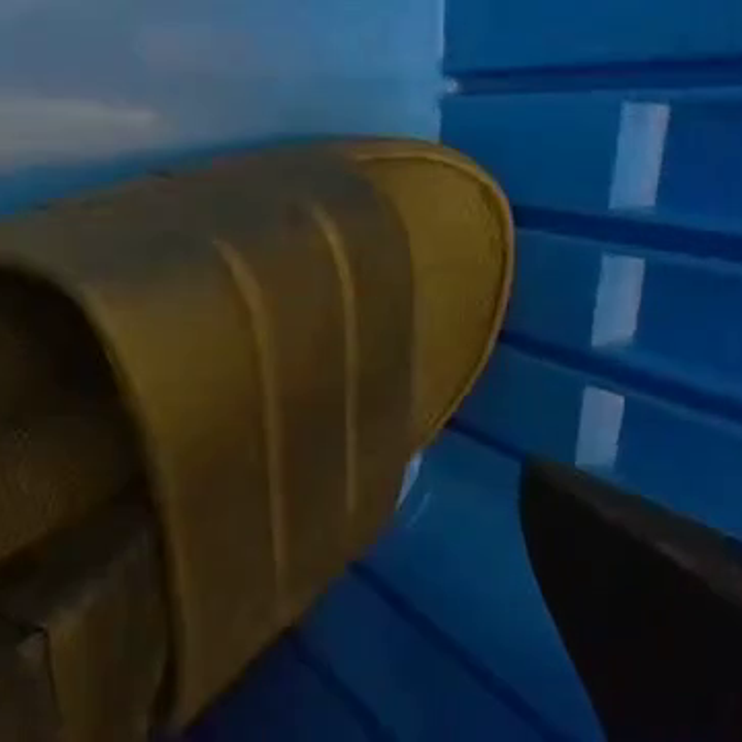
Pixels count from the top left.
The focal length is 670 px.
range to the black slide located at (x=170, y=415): 0.09 metres
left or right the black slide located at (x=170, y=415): left
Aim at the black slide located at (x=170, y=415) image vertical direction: up
